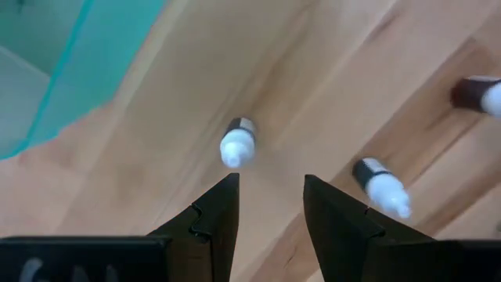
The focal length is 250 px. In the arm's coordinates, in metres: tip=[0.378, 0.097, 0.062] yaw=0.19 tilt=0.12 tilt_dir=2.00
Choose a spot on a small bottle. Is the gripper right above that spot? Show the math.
Small bottle: pixel (237, 144)
Where the gripper would land: (270, 151)
Offset right in the picture ≈ -0.018 m
Offset up in the picture ≈ 0.015 m
Picture right, in the arm's axes = (cos(yaw), sin(yaw)) = (cos(0.19), sin(0.19)) = (0.982, 0.189)
Picture up, in the arm's axes = (-sin(yaw), cos(yaw)) = (-0.189, 0.982)
Move = offset right * picture right + offset up * picture up = -0.018 * (0.982, 0.189) + 0.015 * (-0.189, 0.982) = (-0.021, 0.011) m
Target = tip + move = (0.378, 0.097) + (-0.021, 0.011) = (0.357, 0.108) m
Distance to move = sqrt((-0.021)^2 + 0.011^2) = 0.024 m
Lined up (within 0.02 m)? 0.024 >= 0.02, so no
